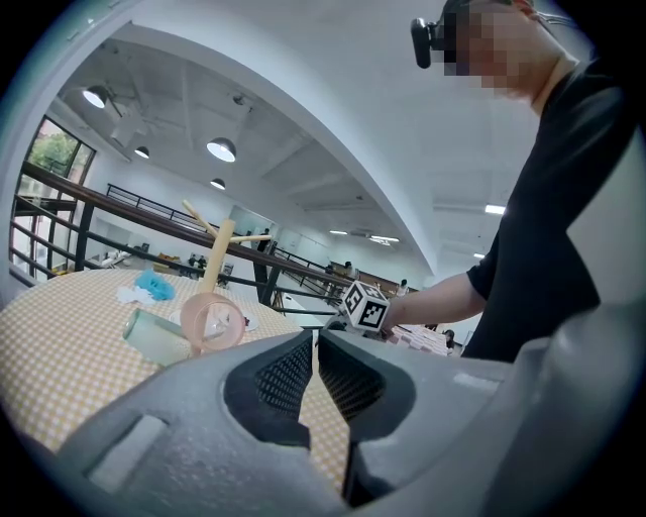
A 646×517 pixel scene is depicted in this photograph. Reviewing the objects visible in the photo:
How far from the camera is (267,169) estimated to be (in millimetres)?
4706

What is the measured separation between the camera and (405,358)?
6.2 cm

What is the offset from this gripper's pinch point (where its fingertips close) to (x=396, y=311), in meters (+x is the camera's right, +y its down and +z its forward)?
(0.169, 0.075, 0.205)

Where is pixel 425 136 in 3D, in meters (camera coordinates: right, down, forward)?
(1.773, -1.970, 1.840)

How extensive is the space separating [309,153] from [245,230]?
402.7 cm

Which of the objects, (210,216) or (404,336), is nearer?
(404,336)

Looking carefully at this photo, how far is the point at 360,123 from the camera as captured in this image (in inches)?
52.83

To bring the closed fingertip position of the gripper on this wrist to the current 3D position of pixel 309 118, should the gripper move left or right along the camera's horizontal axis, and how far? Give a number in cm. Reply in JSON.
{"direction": "left", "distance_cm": 8.4}

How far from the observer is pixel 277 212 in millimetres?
6059

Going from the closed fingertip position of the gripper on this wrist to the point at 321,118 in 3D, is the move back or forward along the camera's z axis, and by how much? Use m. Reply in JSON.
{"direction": "forward", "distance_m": 0.918}

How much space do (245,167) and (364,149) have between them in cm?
487.7

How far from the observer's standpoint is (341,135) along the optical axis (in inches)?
46.95

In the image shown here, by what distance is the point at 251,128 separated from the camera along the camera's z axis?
2.930 m

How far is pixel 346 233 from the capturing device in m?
6.287

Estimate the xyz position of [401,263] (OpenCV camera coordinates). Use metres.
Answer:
(3.284, 0.309, 5.627)

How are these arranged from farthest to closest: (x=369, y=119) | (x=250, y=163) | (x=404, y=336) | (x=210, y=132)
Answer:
(x=250, y=163)
(x=210, y=132)
(x=369, y=119)
(x=404, y=336)

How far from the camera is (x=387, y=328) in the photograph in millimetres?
324

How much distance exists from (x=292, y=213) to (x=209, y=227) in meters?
6.462

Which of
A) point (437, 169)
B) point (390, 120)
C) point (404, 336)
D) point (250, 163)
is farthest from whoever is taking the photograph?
point (250, 163)

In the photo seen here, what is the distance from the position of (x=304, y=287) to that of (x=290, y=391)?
4.889m

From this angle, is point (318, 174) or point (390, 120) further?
point (318, 174)

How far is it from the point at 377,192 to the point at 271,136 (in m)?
3.194

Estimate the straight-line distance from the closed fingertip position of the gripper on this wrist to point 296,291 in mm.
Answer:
1259

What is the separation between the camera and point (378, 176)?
1622 millimetres

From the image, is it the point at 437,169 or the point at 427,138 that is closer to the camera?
the point at 427,138

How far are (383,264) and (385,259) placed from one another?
22.6 cm

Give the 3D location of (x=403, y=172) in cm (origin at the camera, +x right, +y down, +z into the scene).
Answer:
(135.5, -133.4, 208.5)
